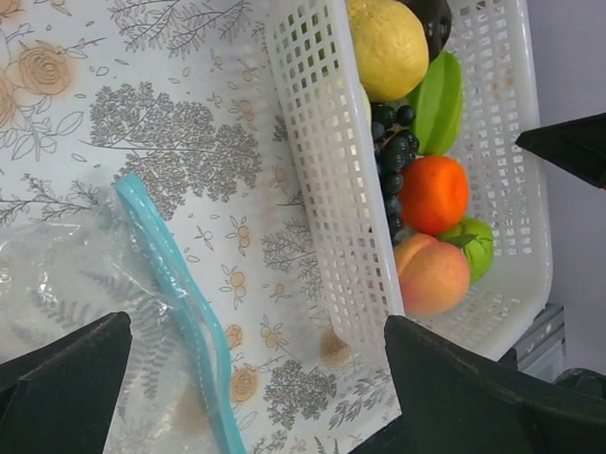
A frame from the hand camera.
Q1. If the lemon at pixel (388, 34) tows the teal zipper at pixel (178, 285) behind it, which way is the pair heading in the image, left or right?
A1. right

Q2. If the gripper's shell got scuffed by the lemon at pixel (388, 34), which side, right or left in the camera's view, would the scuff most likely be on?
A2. right

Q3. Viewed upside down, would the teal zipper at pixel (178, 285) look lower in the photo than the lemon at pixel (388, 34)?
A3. no

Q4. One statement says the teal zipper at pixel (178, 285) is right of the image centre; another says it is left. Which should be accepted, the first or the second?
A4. the second

